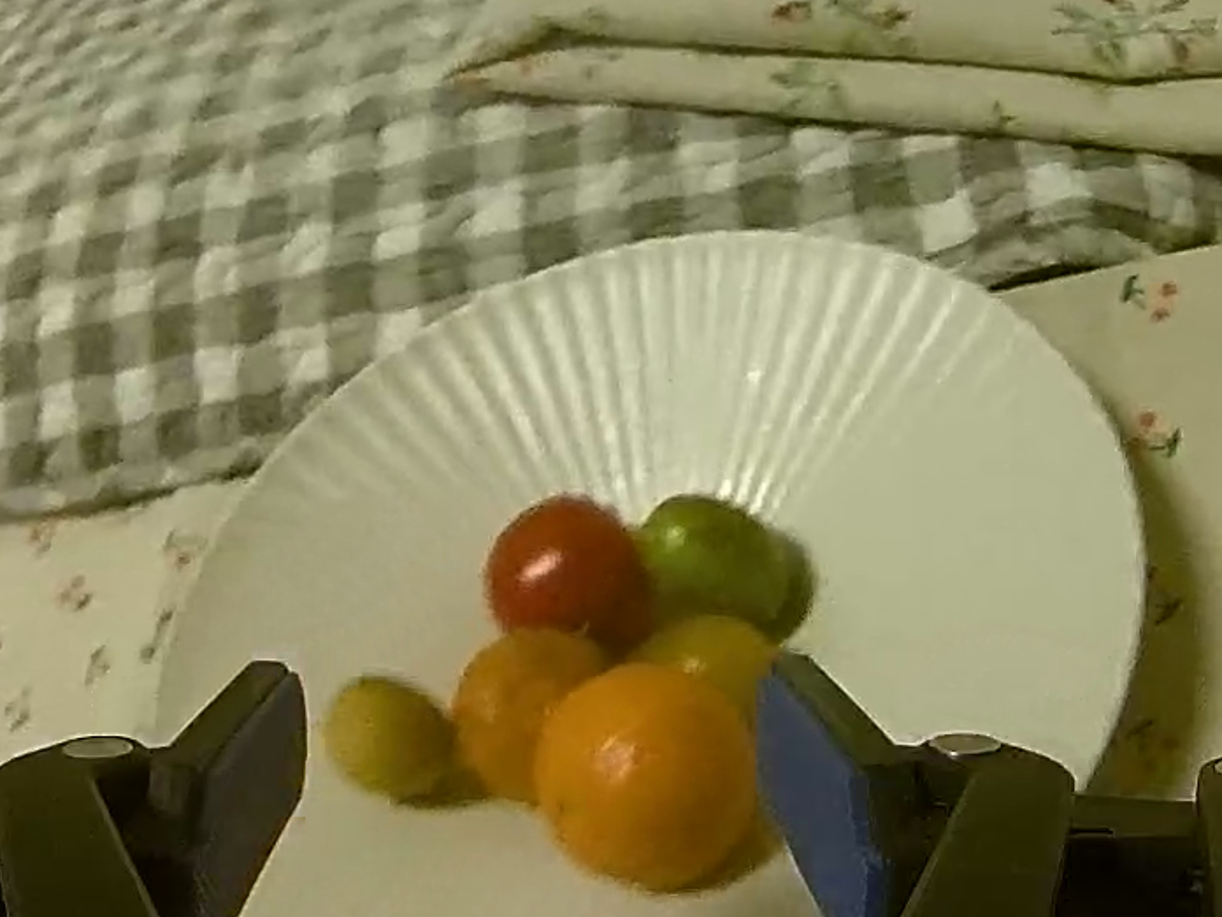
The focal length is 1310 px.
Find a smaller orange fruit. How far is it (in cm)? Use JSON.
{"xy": [515, 698], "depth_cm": 25.3}
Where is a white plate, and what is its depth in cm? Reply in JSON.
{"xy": [971, 426], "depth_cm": 26.3}
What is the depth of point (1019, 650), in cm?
22.5
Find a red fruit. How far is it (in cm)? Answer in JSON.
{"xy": [571, 566], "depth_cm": 27.6}
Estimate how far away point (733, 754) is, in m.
0.220
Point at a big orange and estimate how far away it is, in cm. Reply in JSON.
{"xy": [650, 777], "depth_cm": 21.7}
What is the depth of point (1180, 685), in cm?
23.0
